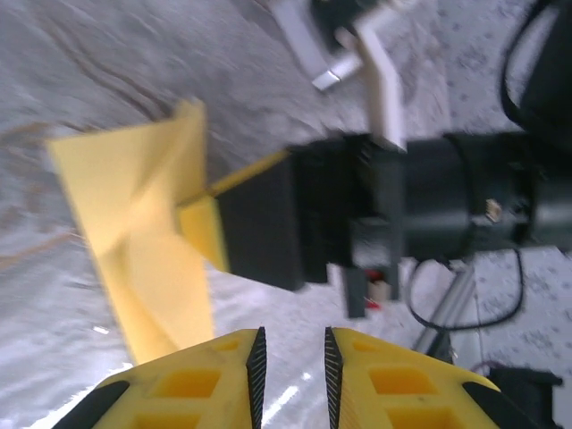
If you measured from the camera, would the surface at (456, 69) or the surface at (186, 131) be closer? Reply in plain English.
The surface at (186, 131) is nearer the lens.

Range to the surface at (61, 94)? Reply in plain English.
Around 5.5 in.

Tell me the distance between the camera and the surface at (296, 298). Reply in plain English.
Roughly 9.9 in.

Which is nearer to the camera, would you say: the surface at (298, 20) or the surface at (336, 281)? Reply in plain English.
The surface at (298, 20) is nearer the lens.

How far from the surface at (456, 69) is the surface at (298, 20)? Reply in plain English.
My estimate is 22.6 in.

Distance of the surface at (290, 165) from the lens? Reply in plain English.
The surface at (290, 165) sits about 5.5 in away.

